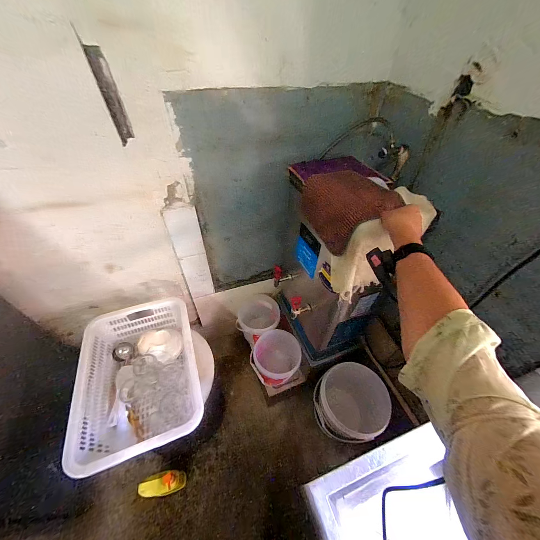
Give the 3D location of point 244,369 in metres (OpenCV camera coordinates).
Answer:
(-0.160, 0.620, 1.431)

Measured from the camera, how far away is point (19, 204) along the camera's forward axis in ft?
2.474

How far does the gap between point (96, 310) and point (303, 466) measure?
135.3 centimetres

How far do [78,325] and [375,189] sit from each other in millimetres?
1438

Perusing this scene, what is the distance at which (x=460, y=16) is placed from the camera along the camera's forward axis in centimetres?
62.9

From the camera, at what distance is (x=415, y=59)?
2.497 feet

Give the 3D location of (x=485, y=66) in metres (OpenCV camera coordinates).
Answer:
(0.558, -0.527, 0.597)

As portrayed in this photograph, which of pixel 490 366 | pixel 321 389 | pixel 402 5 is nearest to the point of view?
pixel 490 366

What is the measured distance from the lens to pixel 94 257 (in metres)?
0.954

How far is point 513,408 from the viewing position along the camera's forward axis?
0.190 meters

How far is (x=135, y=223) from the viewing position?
0.915m

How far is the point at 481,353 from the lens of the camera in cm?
23.9

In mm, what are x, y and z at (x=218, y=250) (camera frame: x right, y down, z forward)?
(-252, -97, 1124)

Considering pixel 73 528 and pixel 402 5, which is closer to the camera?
pixel 402 5

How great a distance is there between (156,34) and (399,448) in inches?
47.51

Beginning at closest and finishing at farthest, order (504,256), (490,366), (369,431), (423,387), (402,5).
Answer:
(490,366) < (423,387) < (504,256) < (402,5) < (369,431)

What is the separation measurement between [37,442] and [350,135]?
1990 millimetres

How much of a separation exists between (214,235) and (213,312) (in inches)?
21.45

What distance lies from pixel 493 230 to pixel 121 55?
44.90 inches

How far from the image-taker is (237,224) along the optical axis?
1079mm

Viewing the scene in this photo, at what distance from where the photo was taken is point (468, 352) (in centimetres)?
23.6

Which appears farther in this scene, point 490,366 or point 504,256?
point 504,256

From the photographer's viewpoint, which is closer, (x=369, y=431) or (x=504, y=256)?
(x=504, y=256)
